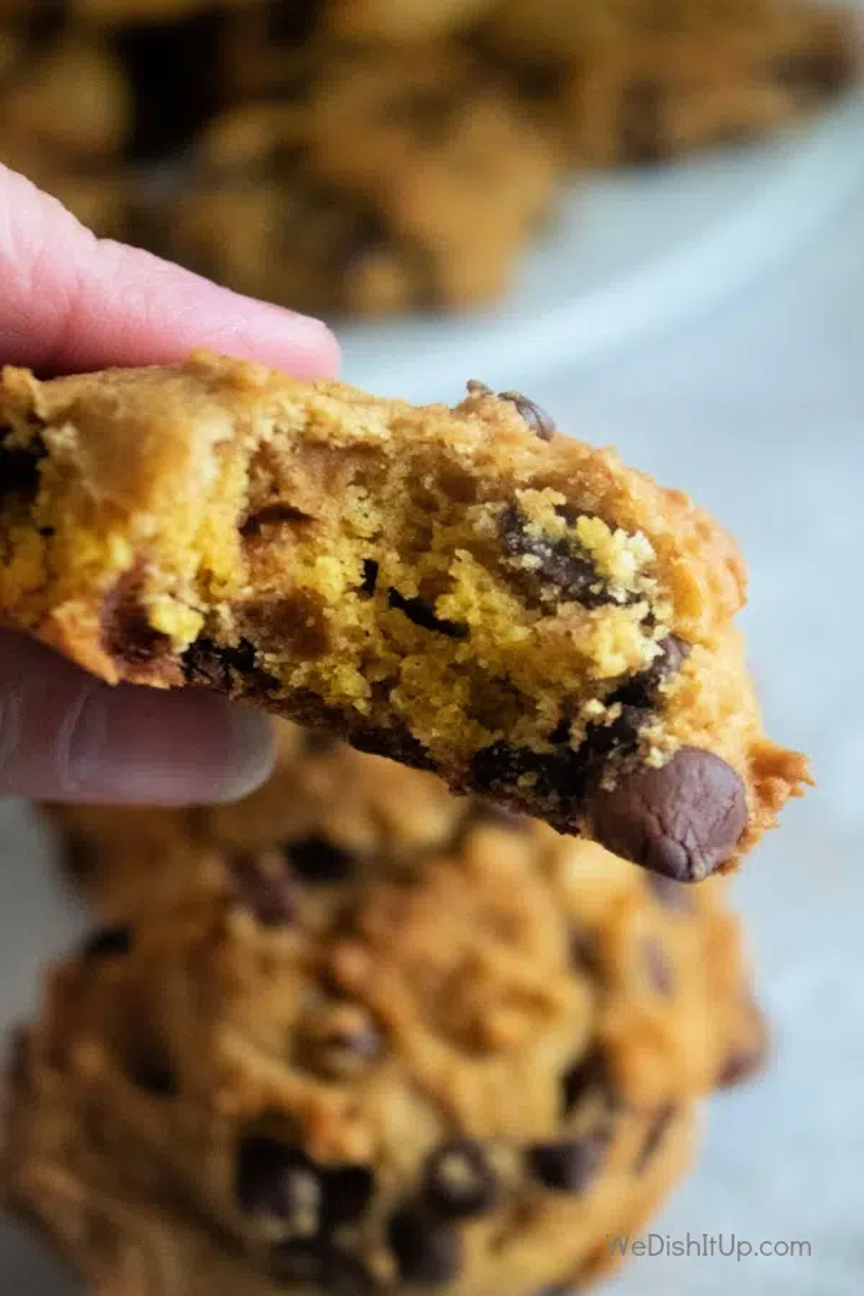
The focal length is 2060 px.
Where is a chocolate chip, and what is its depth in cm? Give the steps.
Pixel: (674, 815)
Endpoints: (594, 830), (746, 802)
Apparent size = √((746 - 594)² + (830 - 802)²) = 155 px
Actual size ≈ 1.0 cm
Depth = focal length · actual size / apparent size = 2060 · 1.0 / 155 = 13.3 cm
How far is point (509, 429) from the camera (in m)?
0.138
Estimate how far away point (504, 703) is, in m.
0.139
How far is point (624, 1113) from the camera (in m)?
0.185
